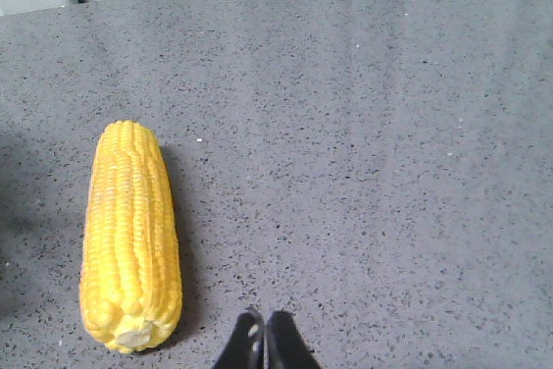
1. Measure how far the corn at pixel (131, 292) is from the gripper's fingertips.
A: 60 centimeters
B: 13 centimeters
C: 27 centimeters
B
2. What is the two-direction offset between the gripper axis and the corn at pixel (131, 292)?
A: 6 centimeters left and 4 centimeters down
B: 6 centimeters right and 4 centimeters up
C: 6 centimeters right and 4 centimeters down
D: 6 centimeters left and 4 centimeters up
A
